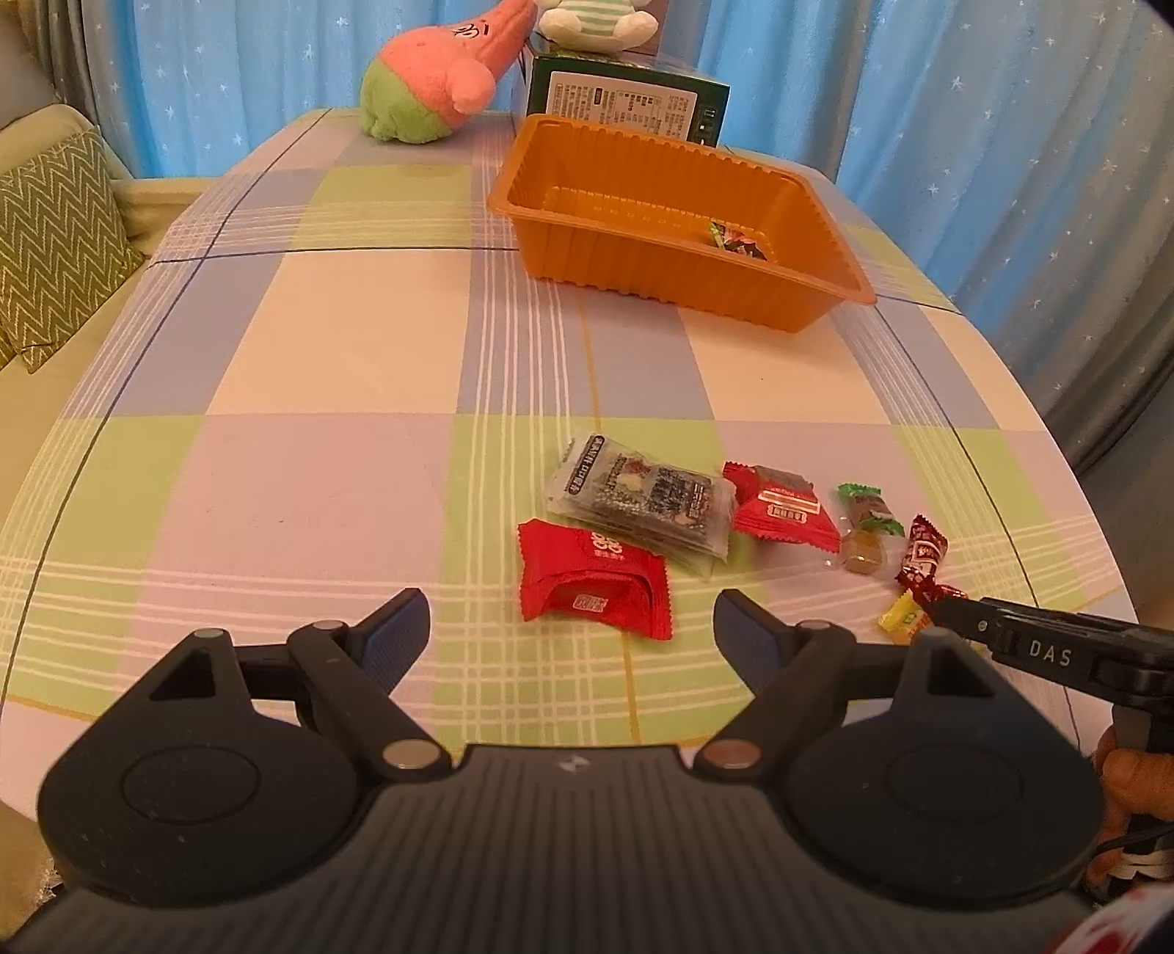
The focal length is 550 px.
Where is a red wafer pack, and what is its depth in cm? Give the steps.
Position in the image: (588, 574)
Edge pixels: (589, 618), (602, 533)
Span in pixels = sqrt((602 - 589)^2 + (618 - 533)^2) = 86 px
True span: about 3.5 cm
Depth = focal length * true span / span in pixels = 550 * 3.5 / 86 = 22.4 cm
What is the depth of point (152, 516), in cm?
21.3
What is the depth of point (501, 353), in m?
0.32
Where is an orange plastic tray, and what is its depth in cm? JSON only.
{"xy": [613, 210], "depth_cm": 45.5}
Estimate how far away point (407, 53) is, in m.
0.45
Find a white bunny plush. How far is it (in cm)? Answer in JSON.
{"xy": [577, 24], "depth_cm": 40.5}
